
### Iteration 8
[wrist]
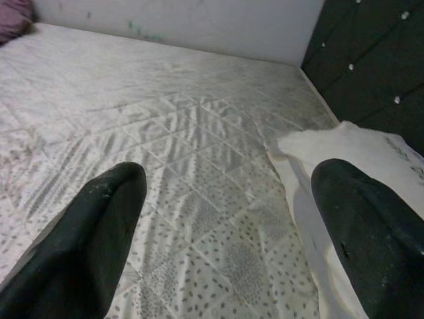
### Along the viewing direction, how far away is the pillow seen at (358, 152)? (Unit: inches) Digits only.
20.1


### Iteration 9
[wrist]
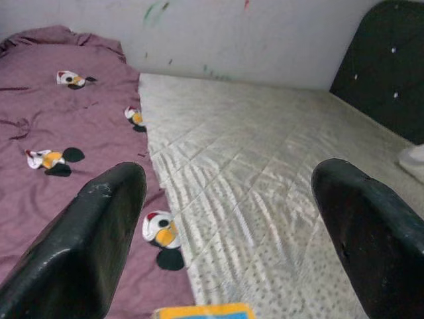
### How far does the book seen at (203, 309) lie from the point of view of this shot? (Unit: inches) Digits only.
16.6

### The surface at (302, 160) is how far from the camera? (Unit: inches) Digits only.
35.7

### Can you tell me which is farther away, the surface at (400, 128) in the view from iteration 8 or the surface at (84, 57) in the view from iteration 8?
surface at (84, 57) in the view from iteration 8


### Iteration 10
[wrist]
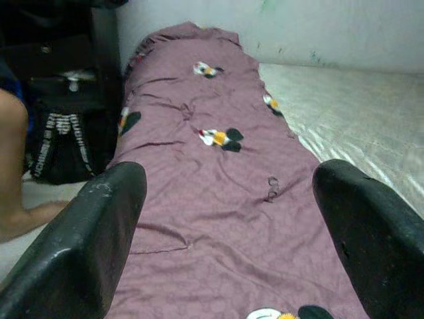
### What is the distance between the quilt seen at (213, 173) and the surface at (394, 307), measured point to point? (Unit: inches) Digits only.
21.3

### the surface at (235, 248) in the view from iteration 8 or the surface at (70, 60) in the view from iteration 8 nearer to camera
surface at (235, 248) in the view from iteration 8

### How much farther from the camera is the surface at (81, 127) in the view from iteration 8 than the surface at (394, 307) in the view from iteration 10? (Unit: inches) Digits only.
24.0

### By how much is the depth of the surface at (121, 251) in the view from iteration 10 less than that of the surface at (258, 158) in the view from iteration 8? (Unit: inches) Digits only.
24.4

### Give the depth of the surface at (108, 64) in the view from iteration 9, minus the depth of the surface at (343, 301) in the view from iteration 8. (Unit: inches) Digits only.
27.3

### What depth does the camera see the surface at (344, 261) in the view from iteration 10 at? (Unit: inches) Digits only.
3.2

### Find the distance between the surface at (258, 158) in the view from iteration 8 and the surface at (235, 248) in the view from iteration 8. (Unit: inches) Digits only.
11.1

